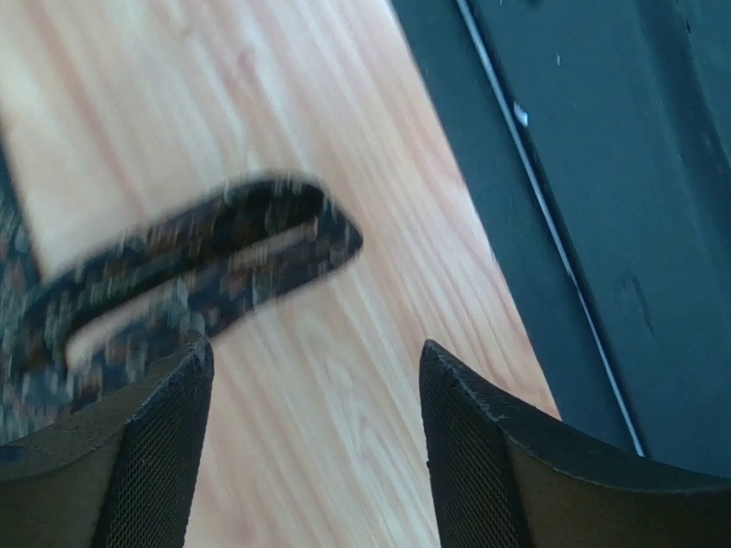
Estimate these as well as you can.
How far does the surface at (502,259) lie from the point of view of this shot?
23.6 cm
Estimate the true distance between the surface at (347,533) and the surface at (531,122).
20.5 cm
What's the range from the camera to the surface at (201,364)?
13.0 cm
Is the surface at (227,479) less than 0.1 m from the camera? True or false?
false
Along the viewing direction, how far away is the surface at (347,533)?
27.2 cm
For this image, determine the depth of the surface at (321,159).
22.5 cm
